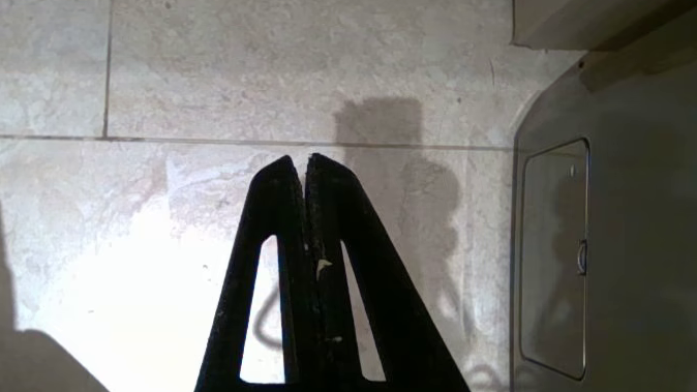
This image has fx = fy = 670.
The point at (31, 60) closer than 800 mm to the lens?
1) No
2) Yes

2

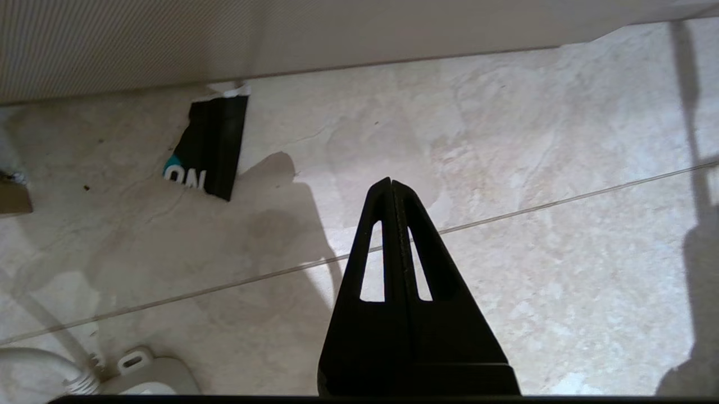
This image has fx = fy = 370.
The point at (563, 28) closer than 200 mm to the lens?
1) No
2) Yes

1

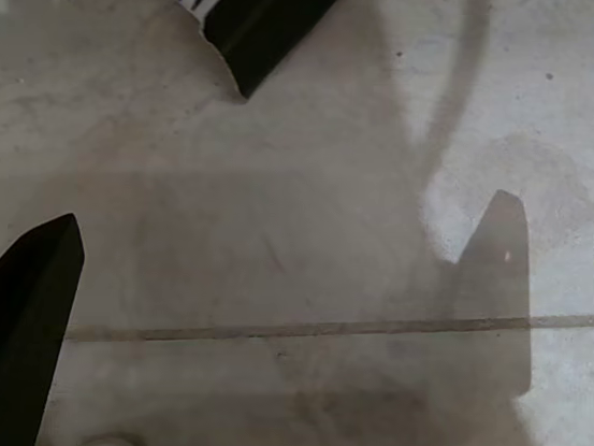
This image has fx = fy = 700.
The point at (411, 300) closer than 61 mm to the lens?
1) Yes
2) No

2

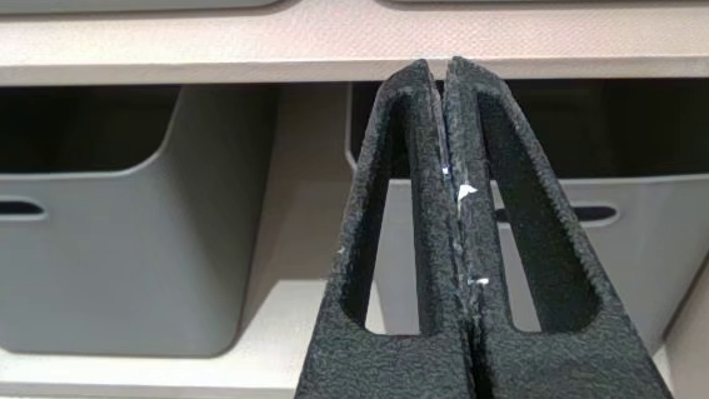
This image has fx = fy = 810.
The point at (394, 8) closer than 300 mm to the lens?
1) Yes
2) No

2

